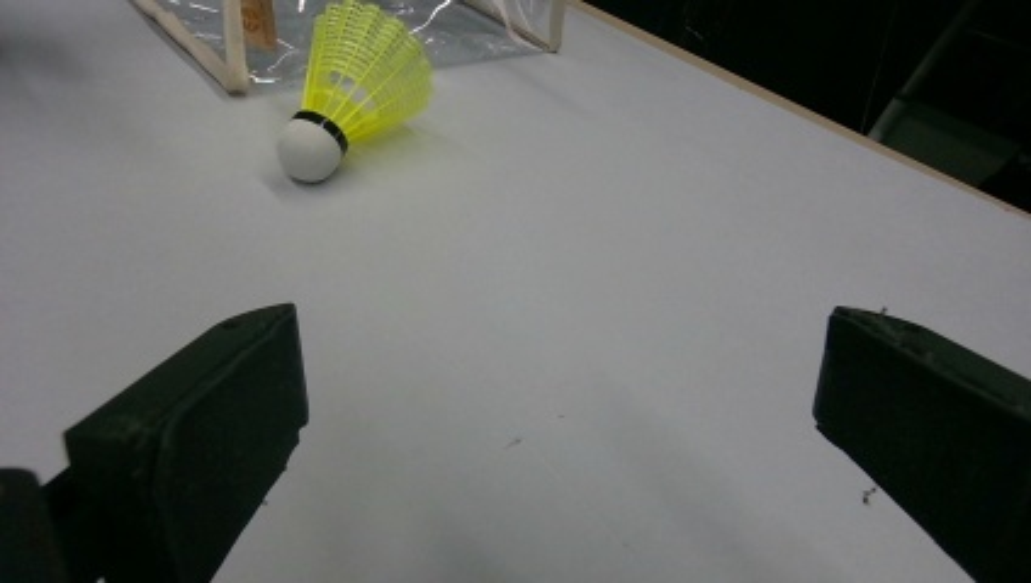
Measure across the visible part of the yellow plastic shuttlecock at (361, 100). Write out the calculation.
Actual size ≈ 5.0 cm
Edges: (307, 84), (411, 116)
Size in the image = √((411 − 307)² + (116 − 84)²) = 109 px
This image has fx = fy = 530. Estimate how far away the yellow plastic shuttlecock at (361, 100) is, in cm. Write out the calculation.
Distance = focal length × actual size ÷ size in the image = 530 × 5.0 ÷ 109 = 24.3 cm
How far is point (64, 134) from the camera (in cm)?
23.1
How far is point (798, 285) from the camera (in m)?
0.248
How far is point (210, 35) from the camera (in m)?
0.327
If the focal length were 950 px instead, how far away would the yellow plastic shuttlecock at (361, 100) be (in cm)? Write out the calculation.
Distance = focal length × actual size ÷ size in the image = 950 × 5.0 ÷ 109 = 43.6 cm
